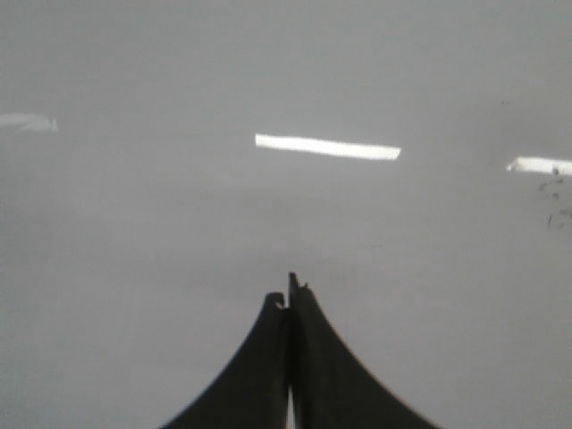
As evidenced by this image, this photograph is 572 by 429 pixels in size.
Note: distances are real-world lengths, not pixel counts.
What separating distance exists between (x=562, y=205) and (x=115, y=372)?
447mm

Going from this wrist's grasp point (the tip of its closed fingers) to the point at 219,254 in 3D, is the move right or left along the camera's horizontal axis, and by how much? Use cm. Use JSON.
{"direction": "left", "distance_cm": 6.3}

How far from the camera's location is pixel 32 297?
1.380 ft

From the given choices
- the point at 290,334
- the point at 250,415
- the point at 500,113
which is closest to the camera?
the point at 250,415

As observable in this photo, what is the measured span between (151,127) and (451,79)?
280mm

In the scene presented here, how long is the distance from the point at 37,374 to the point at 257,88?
344 millimetres

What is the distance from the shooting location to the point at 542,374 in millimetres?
418

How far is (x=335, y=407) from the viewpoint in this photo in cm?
6.5

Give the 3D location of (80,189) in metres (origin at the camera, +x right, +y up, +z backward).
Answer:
(-0.189, 0.014, -0.414)

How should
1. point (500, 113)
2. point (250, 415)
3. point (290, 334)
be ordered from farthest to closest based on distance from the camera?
point (500, 113)
point (290, 334)
point (250, 415)

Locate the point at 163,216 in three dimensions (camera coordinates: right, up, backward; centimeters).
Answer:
(-11.3, -1.2, -41.4)

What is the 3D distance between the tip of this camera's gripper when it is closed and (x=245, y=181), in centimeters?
30.3

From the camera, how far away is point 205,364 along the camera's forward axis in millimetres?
423

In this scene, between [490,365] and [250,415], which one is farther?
[490,365]

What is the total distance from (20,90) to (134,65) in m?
0.109

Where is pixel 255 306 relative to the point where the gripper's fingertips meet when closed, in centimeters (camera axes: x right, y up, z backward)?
(-3.0, -6.5, -30.2)

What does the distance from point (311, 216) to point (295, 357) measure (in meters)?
0.324

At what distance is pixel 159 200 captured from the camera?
41.4 cm

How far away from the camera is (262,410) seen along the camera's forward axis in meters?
0.065

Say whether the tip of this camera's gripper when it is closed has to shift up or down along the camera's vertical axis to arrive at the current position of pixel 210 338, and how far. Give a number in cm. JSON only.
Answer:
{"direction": "down", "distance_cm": 9.6}

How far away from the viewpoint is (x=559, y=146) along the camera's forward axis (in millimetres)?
406

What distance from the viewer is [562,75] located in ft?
1.322

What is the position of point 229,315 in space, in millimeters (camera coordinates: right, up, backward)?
(-51, -106, -419)

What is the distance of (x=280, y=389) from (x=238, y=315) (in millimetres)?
359

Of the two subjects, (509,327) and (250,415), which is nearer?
(250,415)

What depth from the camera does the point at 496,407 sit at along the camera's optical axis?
0.421 m
